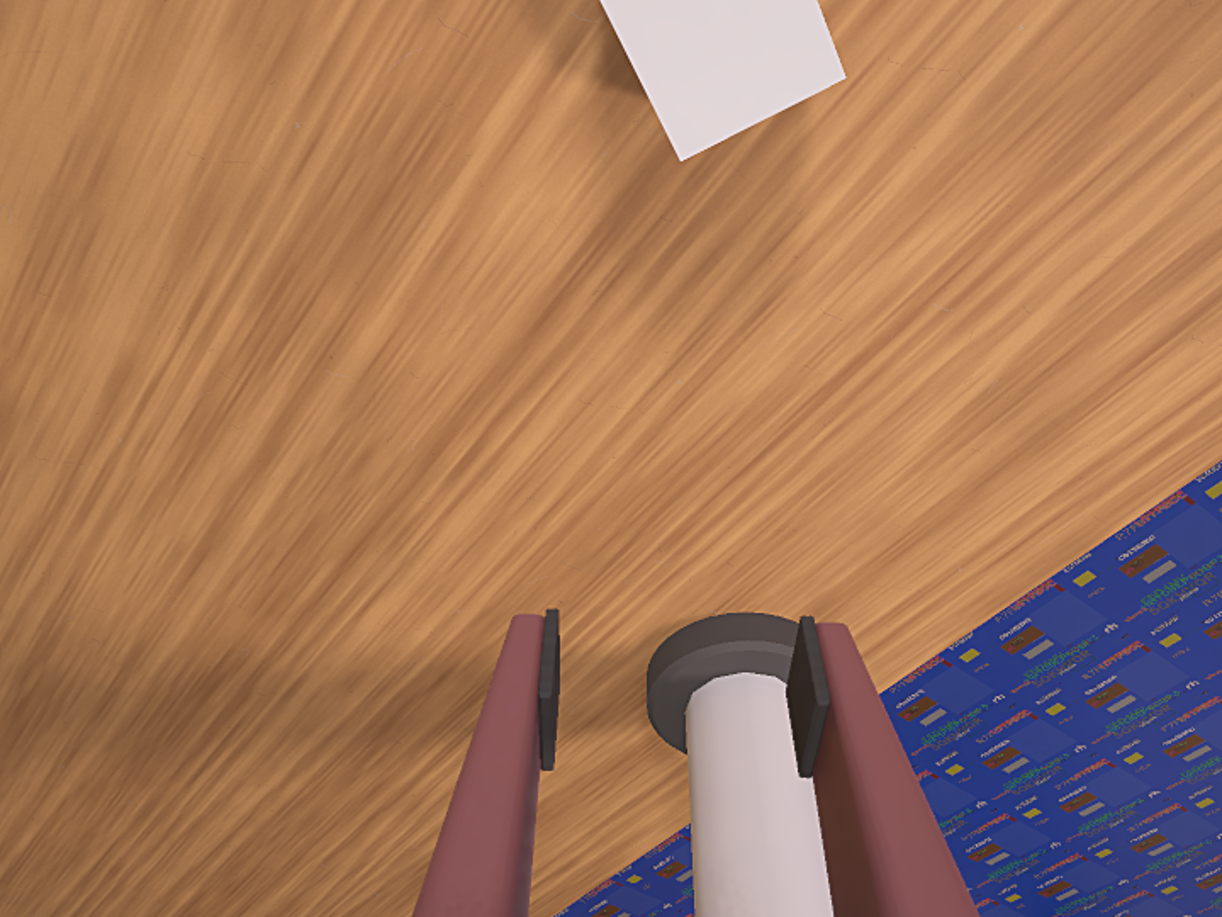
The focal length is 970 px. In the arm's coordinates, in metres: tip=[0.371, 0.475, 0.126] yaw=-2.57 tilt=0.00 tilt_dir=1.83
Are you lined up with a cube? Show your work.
Cube: at (723, 61)
Where the gripper would land: (651, 131)
Gap right in the image ≈ 0.016 m
Gap up in the image ≈ 0.034 m
Image right, in the arm's axes = (cos(yaw), sin(yaw)) = (cos(-2.57), sin(-2.57)) = (-0.841, -0.541)
Image up, in the arm's axes = (-sin(yaw), cos(yaw)) = (0.541, -0.841)
Move = gap right × image right + gap up × image up = 0.016 × (-0.841, -0.541) + 0.034 × (0.541, -0.841) = (0.005, -0.037) m
Goal = tip + move = (0.371, 0.475) + (0.005, -0.037) = (0.376, 0.438) m
Distance to move = √(0.005² + (-0.037)²) = 0.037 m
Lined up (within 0.02 m)? 0.037 ≥ 0.02, so no
